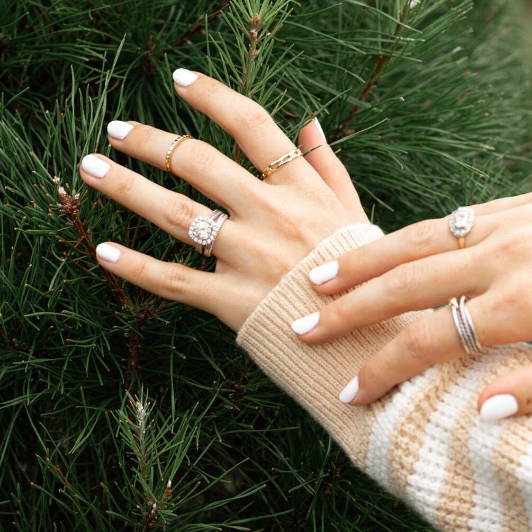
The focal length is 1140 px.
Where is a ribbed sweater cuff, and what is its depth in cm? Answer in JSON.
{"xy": [318, 360], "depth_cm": 46.0}
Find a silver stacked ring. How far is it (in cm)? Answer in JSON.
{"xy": [465, 326], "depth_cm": 43.6}
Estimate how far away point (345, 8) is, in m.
0.527
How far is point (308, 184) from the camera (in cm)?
47.1
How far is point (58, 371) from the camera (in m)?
0.443
